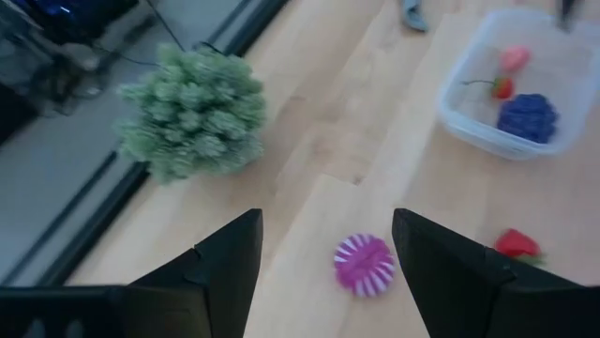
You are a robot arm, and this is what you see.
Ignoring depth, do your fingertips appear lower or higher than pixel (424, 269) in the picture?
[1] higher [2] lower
1
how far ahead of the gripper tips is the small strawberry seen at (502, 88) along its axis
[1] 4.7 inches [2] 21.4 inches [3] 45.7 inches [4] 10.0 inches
4
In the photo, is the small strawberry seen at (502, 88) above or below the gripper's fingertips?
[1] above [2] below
1
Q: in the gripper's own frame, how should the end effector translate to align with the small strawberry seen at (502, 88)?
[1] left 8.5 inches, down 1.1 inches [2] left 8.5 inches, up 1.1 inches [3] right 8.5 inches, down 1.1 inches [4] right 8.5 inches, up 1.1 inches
4
